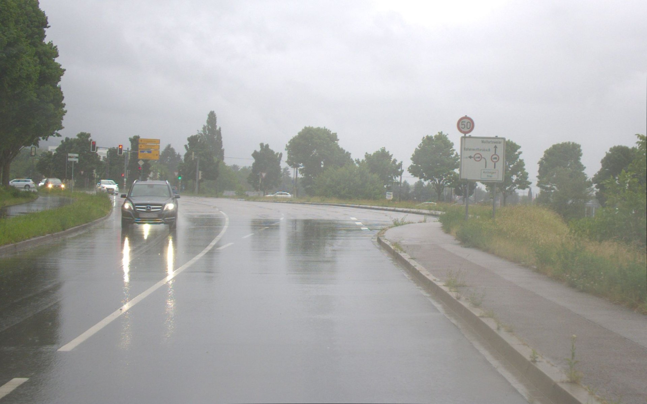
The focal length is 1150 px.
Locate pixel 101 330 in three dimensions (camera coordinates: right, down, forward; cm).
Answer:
(-235, 140, 1232)

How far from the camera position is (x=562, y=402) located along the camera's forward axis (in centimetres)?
809

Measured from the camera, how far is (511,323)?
40.7 feet

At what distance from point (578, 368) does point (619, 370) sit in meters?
1.08

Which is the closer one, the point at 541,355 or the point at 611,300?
the point at 541,355

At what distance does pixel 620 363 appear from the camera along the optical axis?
9.50 meters

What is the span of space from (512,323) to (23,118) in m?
54.2

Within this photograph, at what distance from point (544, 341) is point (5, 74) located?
3836 cm

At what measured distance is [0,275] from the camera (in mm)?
23747

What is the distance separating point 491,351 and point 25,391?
4481 mm

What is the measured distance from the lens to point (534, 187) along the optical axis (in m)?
38.7

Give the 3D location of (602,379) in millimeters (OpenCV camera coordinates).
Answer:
(2096, 1352, 8625)

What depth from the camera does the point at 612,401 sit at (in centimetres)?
747

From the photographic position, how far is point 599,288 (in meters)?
15.4

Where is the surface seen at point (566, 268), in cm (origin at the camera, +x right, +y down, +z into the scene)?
(385, 110, 1813)

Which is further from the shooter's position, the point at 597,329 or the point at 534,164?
the point at 534,164

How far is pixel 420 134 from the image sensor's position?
39318 mm

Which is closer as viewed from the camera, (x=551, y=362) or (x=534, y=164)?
(x=551, y=362)

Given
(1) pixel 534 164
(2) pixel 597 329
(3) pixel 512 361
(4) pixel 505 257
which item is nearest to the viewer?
(3) pixel 512 361

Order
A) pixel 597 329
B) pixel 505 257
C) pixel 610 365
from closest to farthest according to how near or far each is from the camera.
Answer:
pixel 610 365, pixel 597 329, pixel 505 257

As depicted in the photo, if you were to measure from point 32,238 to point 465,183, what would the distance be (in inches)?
666

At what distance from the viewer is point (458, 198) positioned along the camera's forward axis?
39076 millimetres

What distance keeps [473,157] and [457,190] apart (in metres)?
1.26
